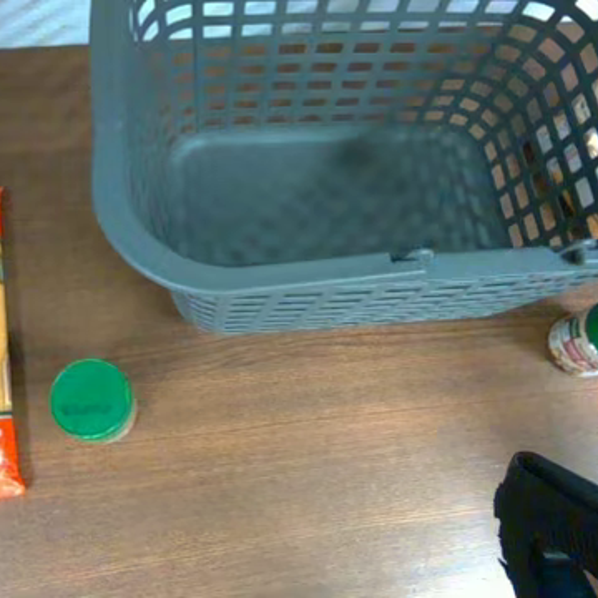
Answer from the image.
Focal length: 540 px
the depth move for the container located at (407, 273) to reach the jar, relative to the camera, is farther
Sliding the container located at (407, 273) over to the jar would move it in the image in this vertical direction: down.
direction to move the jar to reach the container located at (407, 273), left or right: right
